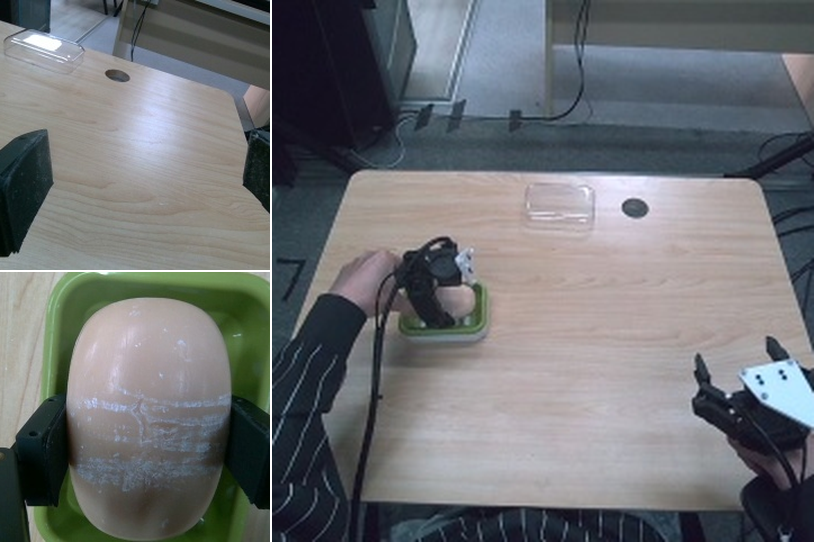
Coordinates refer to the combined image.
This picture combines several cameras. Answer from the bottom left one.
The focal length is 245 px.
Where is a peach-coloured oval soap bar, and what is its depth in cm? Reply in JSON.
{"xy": [148, 418], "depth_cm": 6.8}
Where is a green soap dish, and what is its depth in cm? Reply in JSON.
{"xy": [262, 333], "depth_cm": 9.1}
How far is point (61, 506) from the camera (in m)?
0.123
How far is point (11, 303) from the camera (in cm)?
13.1
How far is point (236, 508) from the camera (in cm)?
10.2
